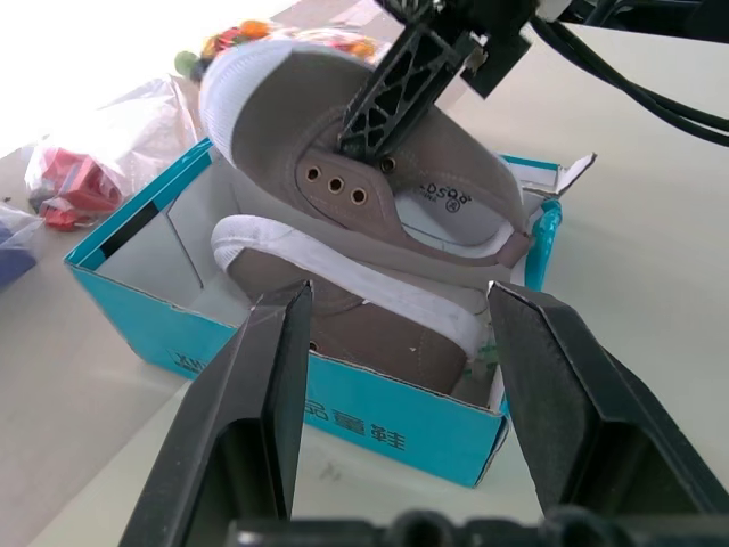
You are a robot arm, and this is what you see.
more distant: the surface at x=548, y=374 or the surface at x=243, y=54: The surface at x=243, y=54.
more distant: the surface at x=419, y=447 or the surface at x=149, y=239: The surface at x=149, y=239.
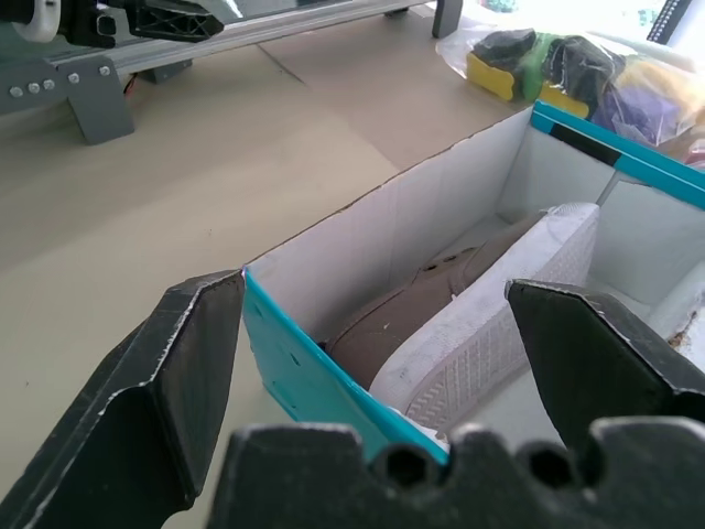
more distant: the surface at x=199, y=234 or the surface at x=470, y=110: The surface at x=470, y=110.
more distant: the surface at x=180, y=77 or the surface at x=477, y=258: The surface at x=180, y=77.
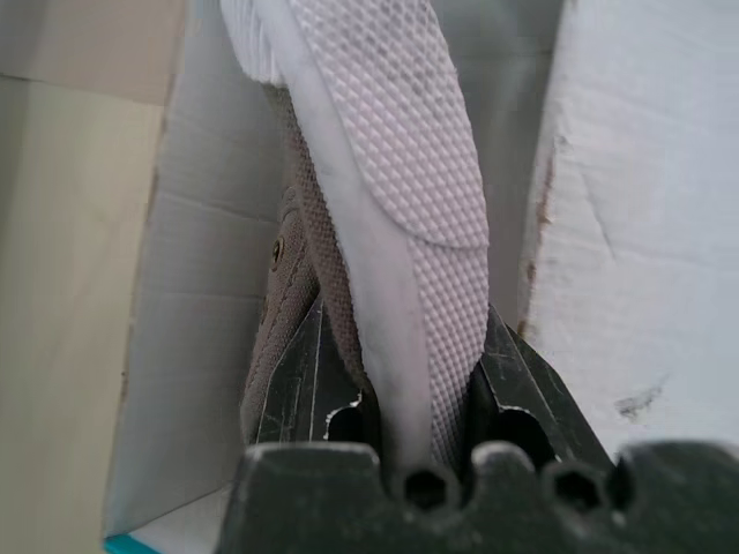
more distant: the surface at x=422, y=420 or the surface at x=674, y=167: The surface at x=674, y=167.
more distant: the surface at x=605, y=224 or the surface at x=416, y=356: The surface at x=605, y=224.
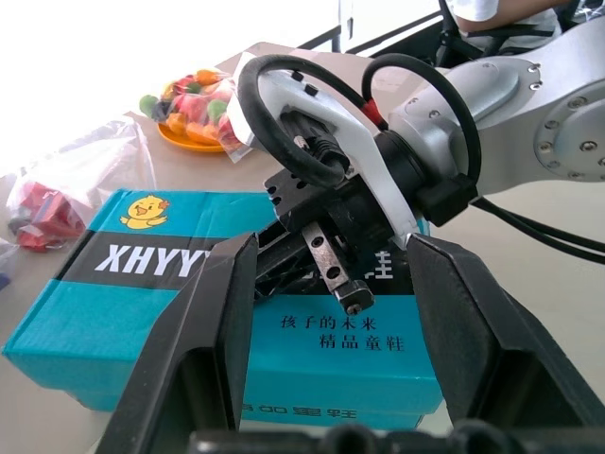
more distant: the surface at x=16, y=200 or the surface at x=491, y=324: The surface at x=16, y=200.
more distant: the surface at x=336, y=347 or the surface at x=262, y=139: The surface at x=336, y=347.
